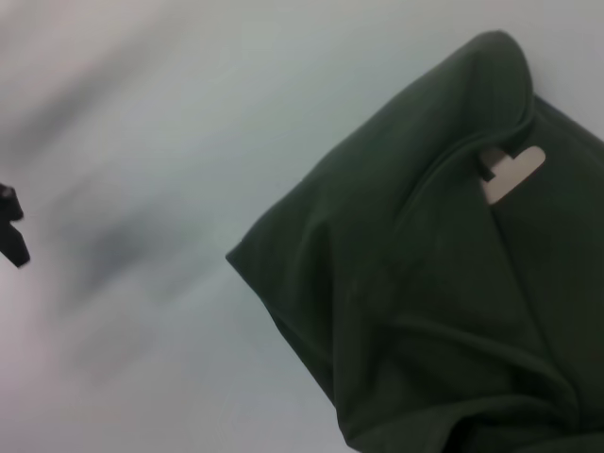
Q: From the camera, how far is the shirt located at column 424, row 311? Tell me briefly.
A: The depth is 11.0 inches.
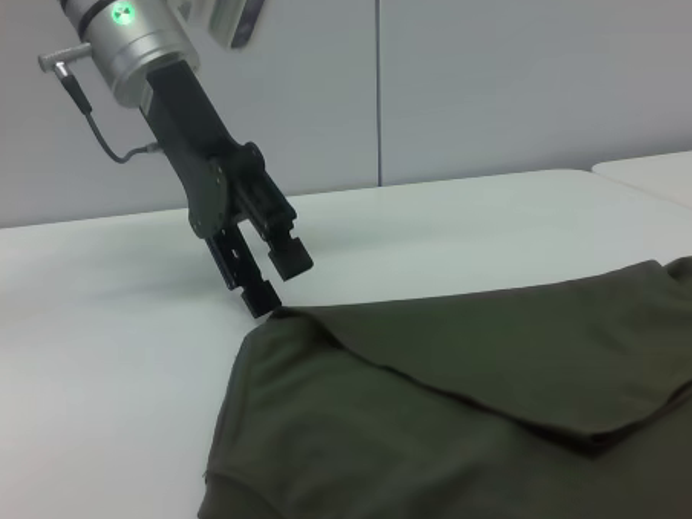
Q: From the camera, how far is the shirt located at column 501, row 470? Tell me briefly.
A: The depth is 15.3 inches.
